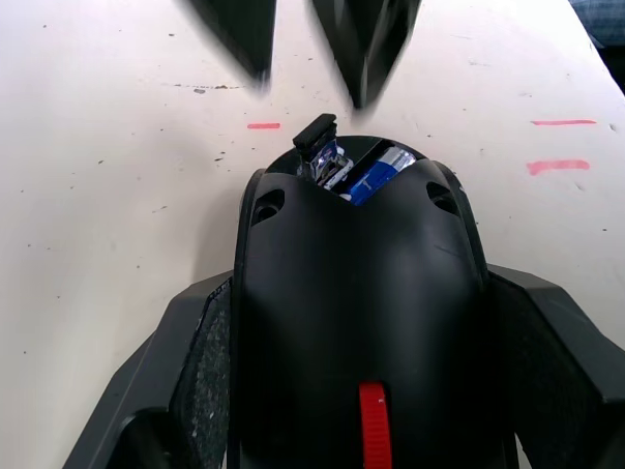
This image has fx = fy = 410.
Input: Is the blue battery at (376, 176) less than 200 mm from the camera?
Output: Yep
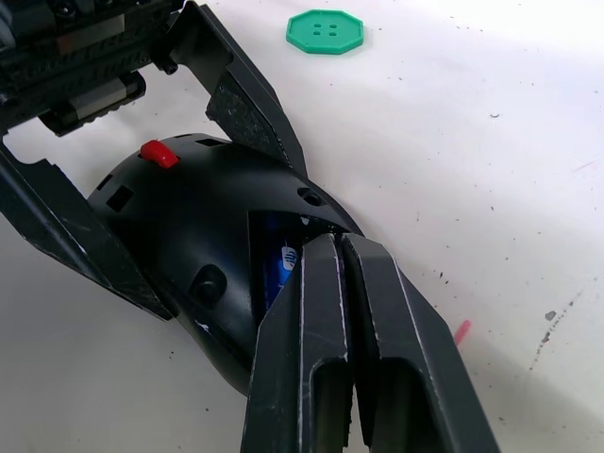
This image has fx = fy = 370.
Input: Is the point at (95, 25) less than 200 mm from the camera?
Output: Yep
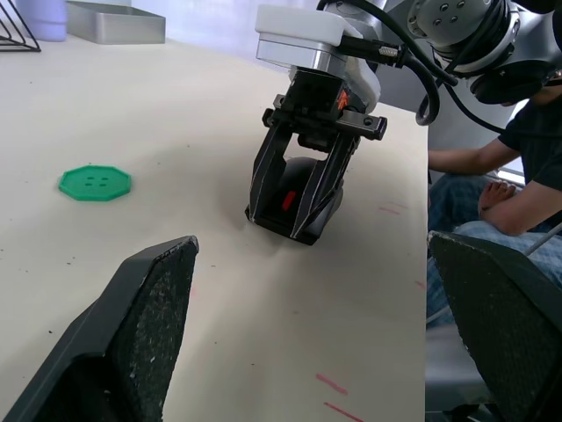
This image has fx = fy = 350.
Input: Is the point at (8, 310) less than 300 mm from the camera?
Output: Yep
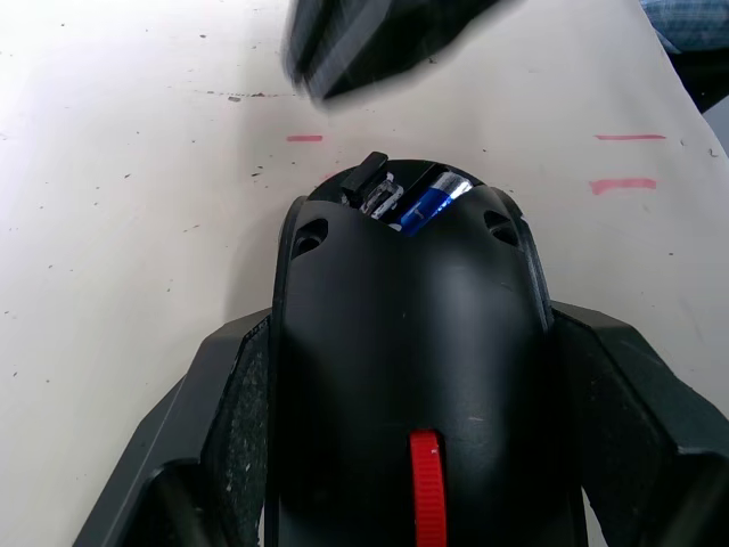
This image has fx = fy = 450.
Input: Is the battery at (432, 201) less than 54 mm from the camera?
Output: Nope
